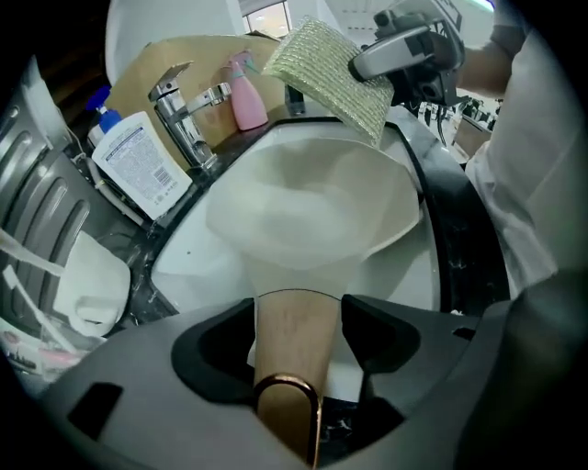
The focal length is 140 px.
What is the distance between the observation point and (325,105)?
91 mm

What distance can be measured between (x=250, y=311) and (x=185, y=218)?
0.601ft

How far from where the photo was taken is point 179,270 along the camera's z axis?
6.87 inches

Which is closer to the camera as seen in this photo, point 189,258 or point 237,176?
point 189,258

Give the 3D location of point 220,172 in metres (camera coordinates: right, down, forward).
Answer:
(-0.131, -0.105, 0.215)

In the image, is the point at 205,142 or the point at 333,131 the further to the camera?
the point at 333,131

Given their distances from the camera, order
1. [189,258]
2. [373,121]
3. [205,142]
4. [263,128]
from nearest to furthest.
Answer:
[373,121] < [189,258] < [205,142] < [263,128]

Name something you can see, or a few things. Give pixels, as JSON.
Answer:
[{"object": "wooden pan handle", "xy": [291, 335]}]

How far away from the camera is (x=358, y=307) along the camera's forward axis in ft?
0.212

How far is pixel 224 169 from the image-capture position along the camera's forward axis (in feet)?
0.727

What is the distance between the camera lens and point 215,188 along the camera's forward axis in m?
0.208

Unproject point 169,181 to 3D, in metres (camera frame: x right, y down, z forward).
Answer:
(-0.184, -0.075, 0.156)

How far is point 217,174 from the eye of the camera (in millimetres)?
212

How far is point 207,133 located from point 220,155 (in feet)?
0.320

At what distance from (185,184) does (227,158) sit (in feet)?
0.313

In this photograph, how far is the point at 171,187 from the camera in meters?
0.161

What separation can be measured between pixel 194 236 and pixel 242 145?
0.207 metres

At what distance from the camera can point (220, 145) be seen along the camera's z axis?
0.285m
